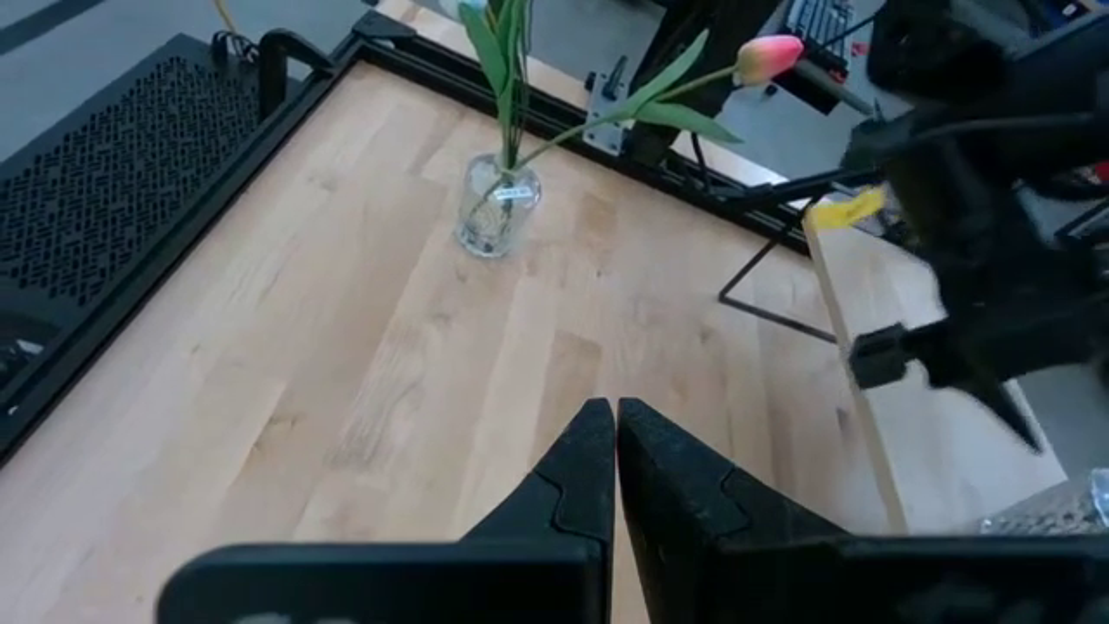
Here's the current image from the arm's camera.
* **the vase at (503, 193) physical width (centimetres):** 6.4
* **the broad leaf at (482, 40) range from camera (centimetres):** 40.2
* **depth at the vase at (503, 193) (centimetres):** 50.0
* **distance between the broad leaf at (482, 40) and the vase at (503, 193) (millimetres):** 132
